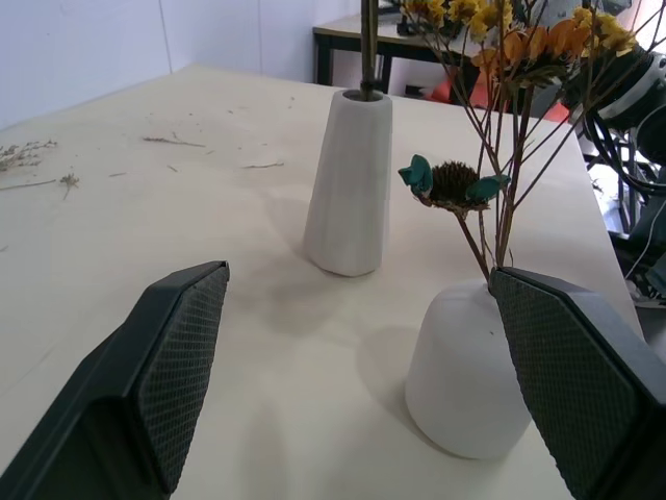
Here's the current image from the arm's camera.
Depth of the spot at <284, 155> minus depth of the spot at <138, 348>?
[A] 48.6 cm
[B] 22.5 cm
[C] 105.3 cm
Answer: [A]
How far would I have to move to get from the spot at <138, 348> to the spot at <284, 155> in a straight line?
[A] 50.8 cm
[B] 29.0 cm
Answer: [A]
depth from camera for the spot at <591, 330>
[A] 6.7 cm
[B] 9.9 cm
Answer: [A]
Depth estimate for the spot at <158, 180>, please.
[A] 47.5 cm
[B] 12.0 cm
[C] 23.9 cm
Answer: [A]
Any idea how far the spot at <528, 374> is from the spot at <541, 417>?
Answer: 0.9 cm
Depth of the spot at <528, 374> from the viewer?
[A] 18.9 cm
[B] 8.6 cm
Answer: [B]
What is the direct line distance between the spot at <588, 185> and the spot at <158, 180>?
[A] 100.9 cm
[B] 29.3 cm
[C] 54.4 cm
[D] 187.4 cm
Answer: [C]
